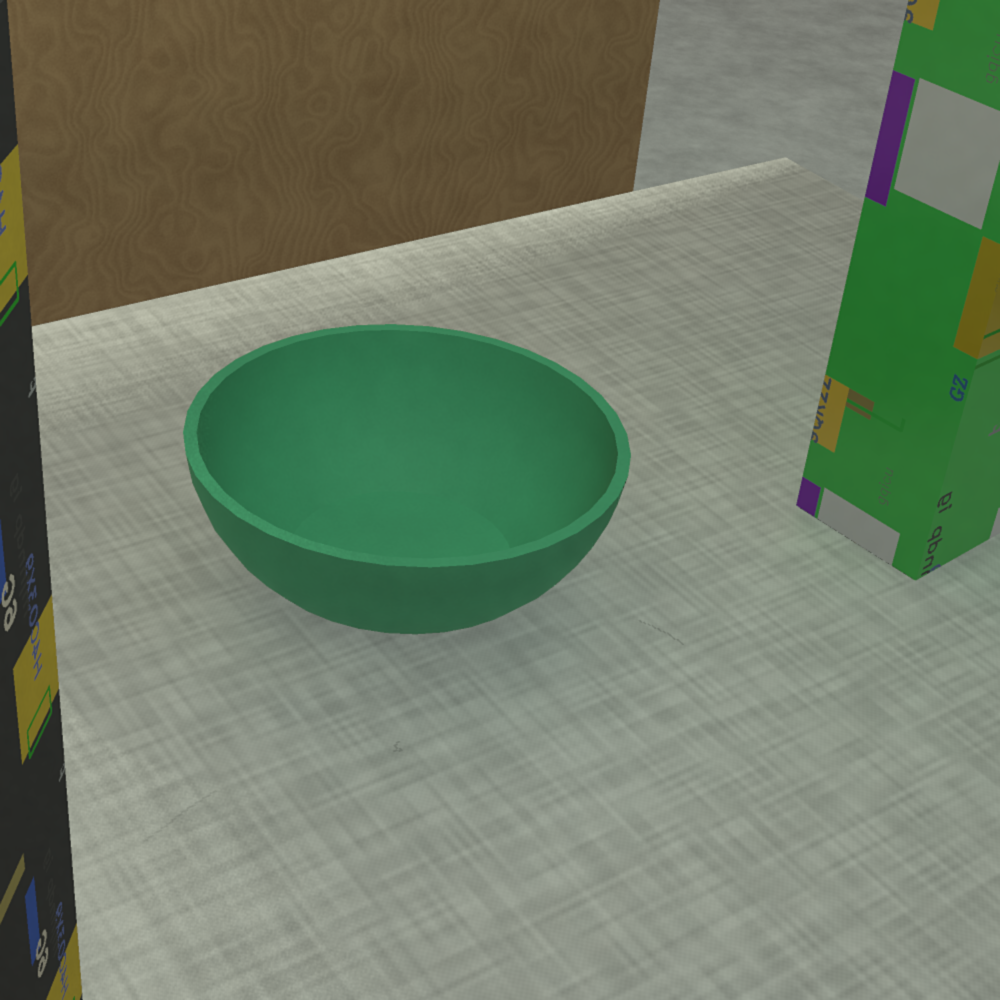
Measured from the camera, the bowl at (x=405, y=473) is 17.3 in away.
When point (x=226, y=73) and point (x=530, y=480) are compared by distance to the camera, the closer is point (x=530, y=480).
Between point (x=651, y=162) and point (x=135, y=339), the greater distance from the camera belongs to point (x=651, y=162).
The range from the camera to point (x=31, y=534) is 8.9 in.
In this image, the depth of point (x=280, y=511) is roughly 16.5 in.
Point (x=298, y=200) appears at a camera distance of 25.5 in.
